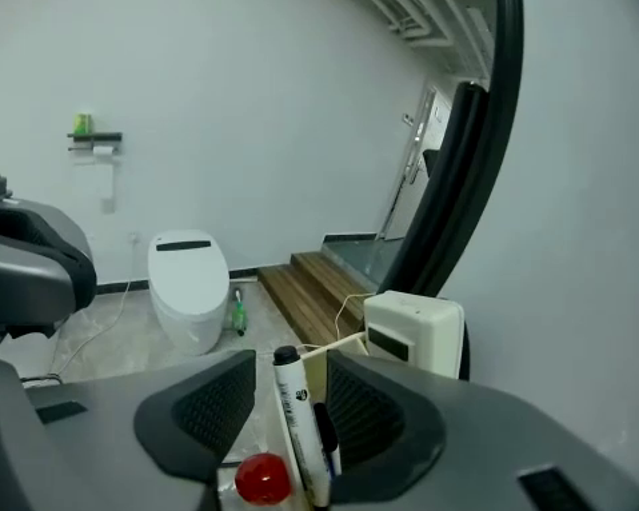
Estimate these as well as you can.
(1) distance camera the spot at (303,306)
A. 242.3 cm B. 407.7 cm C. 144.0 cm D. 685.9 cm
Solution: C
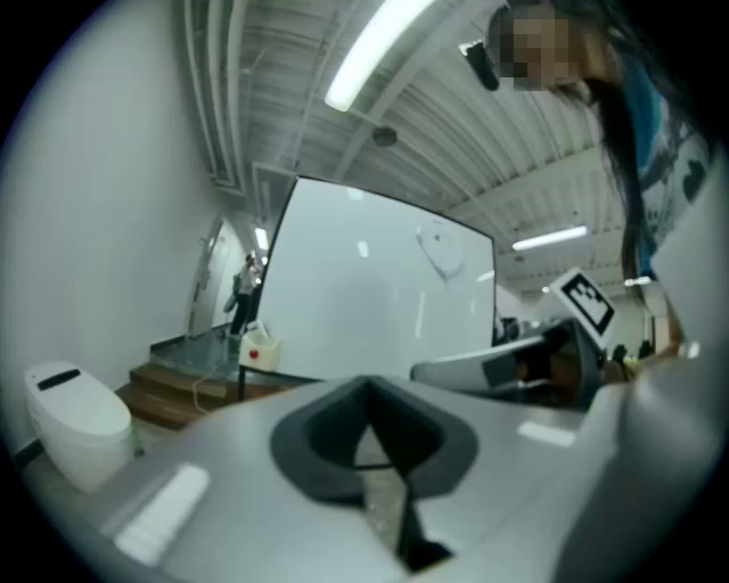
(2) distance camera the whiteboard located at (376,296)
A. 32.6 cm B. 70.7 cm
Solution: B
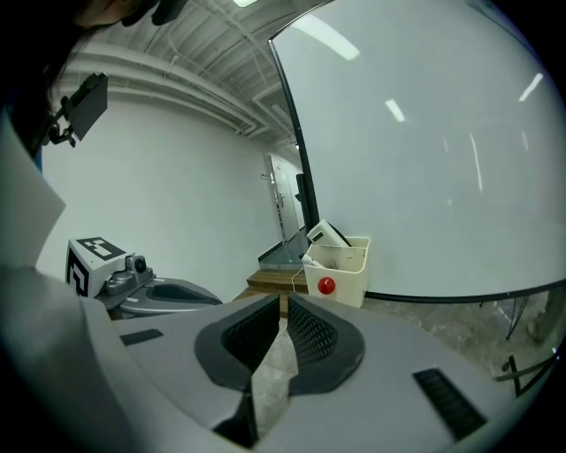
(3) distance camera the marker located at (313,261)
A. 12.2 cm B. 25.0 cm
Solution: B
